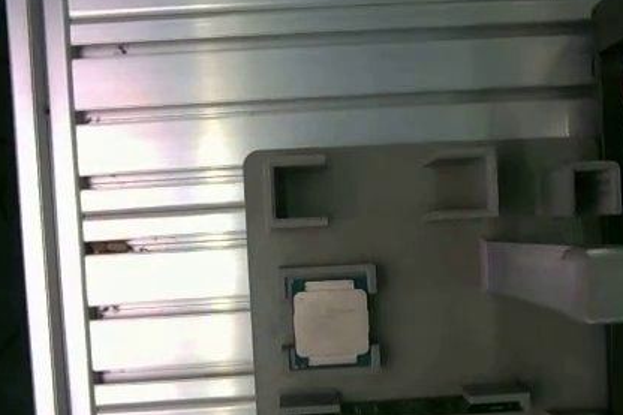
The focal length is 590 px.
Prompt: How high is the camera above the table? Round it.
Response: 36 centimetres.

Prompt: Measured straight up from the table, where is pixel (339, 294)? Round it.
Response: 2 centimetres.

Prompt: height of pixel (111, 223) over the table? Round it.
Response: 0 centimetres.

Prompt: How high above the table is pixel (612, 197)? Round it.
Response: 4 centimetres.

